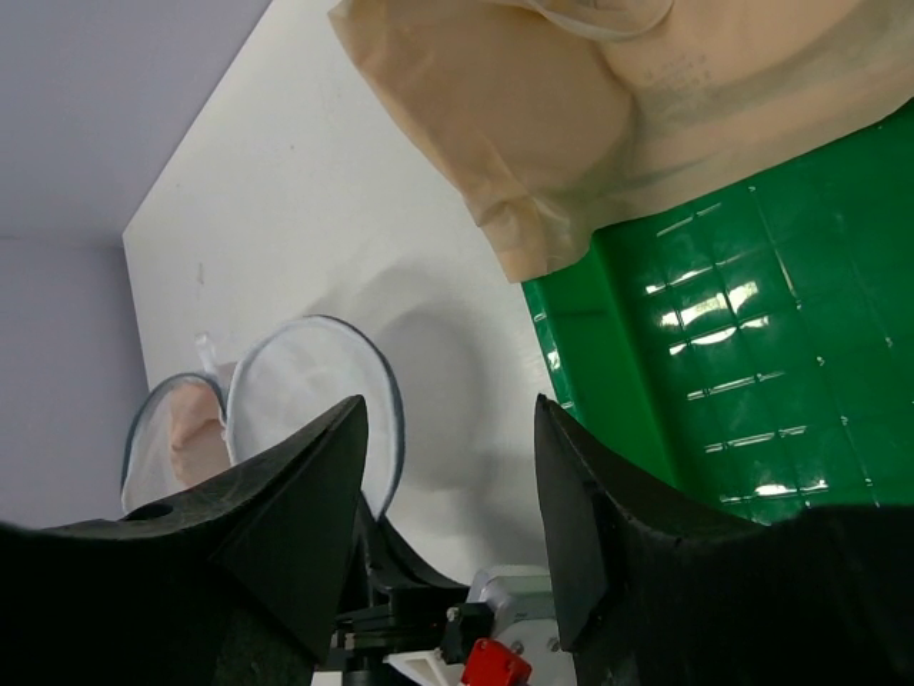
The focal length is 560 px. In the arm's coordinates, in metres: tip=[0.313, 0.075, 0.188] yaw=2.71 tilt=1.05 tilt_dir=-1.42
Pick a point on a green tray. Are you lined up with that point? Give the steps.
Green tray: pixel (729, 335)
Spot straight below the gripper: (711, 362)
Gap right in the picture ≈ 0.009 m
Gap up in the picture ≈ 0.014 m
Picture right, in the arm's axes = (cos(yaw), sin(yaw)) = (cos(2.71), sin(2.71)) = (-0.908, 0.418)
Picture up, in the arm's axes = (-sin(yaw), cos(yaw)) = (-0.418, -0.908)
Move = gap right · picture right + gap up · picture up = 0.009 · (-0.908, 0.418) + 0.014 · (-0.418, -0.908) = (-0.014, -0.009) m
Target = tip + move = (0.313, 0.075) + (-0.014, -0.009) = (0.299, 0.066) m
Distance to move = √((-0.014)² + (-0.009)²) = 0.017 m
Lined up (within 0.02 m)? 0.017 < 0.02, so yes
